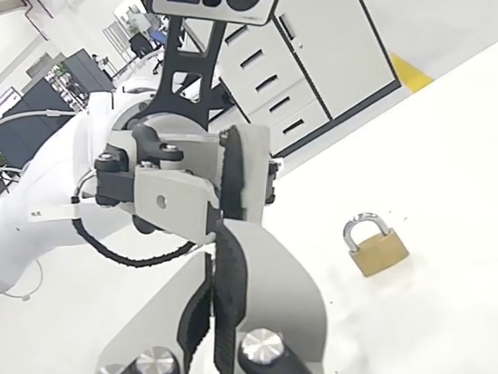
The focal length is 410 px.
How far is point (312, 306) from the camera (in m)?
0.10
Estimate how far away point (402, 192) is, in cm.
44.2
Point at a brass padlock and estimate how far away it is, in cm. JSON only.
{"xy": [376, 252], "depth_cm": 37.8}
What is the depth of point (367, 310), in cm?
36.8
